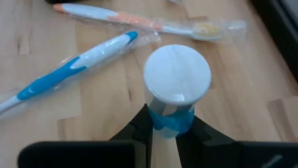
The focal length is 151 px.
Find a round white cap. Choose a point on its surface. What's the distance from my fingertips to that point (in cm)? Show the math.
Where the fingertips would meet: at (164, 110), depth ≈ 10.9 cm
Round white cap: at (176, 74), depth ≈ 5.5 cm
Ahead = object depth - fingertip depth = 5.5 - 10.9 = -5.4 cm
Right of the fingertips ≈ -0.1 cm
Down from the fingertips ≈ -2.2 cm
Straight-line distance = sqrt(ahead^2 + right^2 + down^2) = sqrt((-5.4)^2 + (-0.1)^2 + (-2.2)^2) = 5.8 cm
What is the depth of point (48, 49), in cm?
15.3
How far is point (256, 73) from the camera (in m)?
0.16
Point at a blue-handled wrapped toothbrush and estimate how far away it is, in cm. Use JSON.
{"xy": [69, 72], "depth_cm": 13.1}
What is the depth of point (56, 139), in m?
0.12
